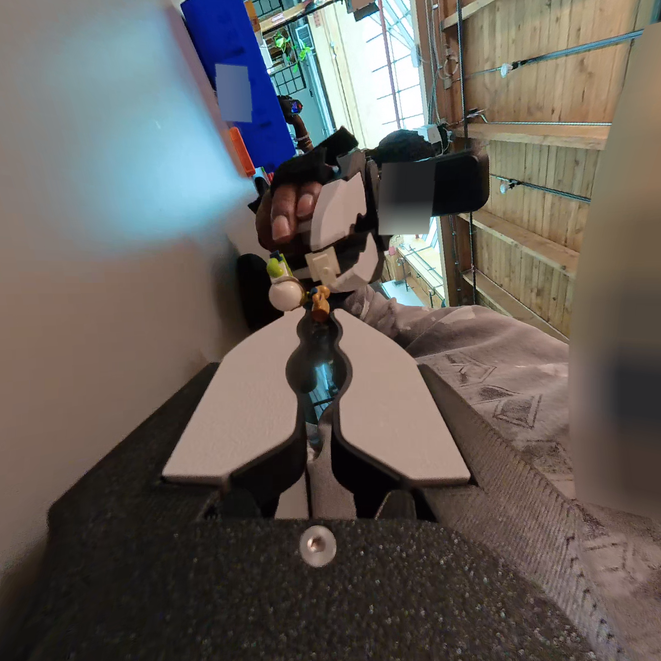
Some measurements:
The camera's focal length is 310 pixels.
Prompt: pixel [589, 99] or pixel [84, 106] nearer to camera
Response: Pixel [84, 106] is closer to the camera.

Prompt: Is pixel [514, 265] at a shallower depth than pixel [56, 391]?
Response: no

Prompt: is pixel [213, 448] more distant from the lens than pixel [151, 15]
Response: no

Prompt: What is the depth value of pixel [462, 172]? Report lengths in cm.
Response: 23.8 cm from the camera.

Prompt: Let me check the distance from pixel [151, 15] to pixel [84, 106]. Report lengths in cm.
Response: About 28.0 cm.

